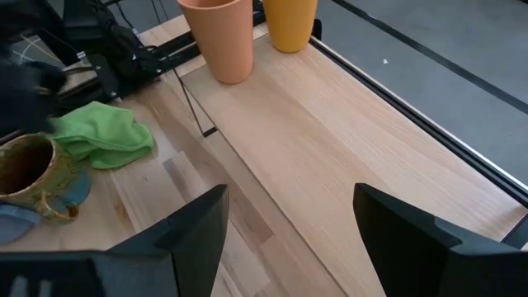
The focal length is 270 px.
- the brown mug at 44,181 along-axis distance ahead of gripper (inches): 9.5
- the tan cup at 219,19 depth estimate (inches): 11.5
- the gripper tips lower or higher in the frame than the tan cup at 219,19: lower
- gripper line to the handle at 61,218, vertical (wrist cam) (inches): 6.9 down
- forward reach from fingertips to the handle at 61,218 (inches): 9.1
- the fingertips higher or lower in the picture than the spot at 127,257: higher
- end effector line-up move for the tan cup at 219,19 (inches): 2.6 left; 3.3 up
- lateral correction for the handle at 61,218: left
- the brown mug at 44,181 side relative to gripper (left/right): left
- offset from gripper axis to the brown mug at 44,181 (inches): 13.0 left; 4.8 down
